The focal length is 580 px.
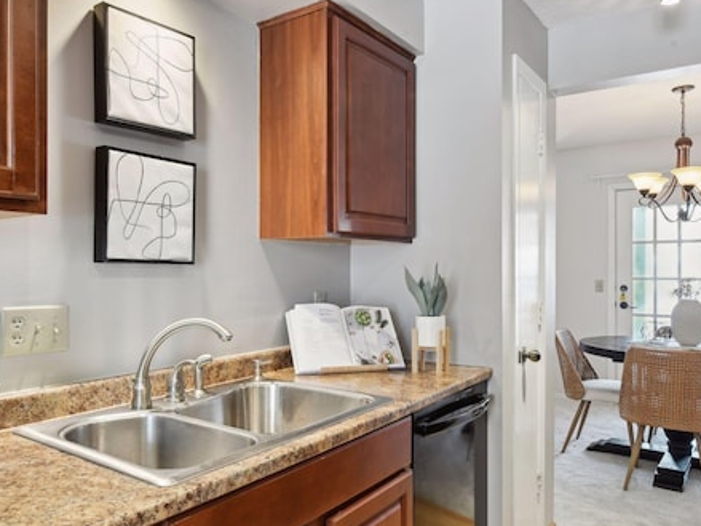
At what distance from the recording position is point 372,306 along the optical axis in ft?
8.06

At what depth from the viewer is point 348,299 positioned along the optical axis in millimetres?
2548

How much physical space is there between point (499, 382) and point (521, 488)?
0.50 m

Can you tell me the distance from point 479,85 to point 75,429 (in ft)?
5.93

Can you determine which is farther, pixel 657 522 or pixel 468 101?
pixel 657 522

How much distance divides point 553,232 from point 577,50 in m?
0.81

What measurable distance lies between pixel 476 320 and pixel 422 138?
761 mm

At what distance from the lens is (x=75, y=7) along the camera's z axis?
148 centimetres

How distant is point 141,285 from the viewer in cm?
165

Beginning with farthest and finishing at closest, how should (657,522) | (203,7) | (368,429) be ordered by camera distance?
(657,522)
(203,7)
(368,429)

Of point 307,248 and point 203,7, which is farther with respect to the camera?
point 307,248

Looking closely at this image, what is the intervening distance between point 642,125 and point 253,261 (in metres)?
3.94

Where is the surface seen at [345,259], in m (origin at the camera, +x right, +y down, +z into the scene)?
(-0.02, -0.01, 2.53)

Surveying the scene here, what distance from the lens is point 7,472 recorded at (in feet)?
3.35

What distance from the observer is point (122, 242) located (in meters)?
1.56

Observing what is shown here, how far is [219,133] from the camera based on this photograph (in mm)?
1933

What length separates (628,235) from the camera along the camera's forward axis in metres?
5.41

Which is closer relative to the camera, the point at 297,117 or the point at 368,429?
the point at 368,429

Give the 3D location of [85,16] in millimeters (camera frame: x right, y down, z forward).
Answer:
(-704, -652, 1502)

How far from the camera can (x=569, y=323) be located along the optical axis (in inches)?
223

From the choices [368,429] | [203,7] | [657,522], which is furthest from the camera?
[657,522]

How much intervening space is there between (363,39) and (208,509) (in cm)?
165

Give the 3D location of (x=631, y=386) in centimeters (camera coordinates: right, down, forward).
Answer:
(153, 67, 328)
